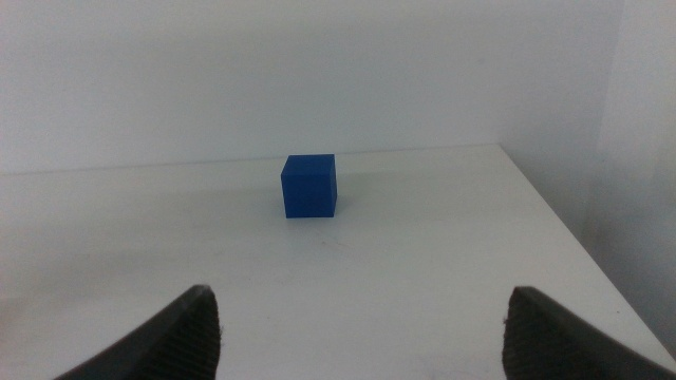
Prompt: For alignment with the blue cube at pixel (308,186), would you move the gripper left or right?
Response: Confirmed: left.

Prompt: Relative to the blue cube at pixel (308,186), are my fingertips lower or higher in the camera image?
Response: In the camera image, the fingertips appear lower than the blue cube at pixel (308,186).

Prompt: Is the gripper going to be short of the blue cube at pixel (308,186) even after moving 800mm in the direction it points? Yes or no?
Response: No

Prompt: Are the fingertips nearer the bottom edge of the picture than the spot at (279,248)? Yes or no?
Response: Yes.

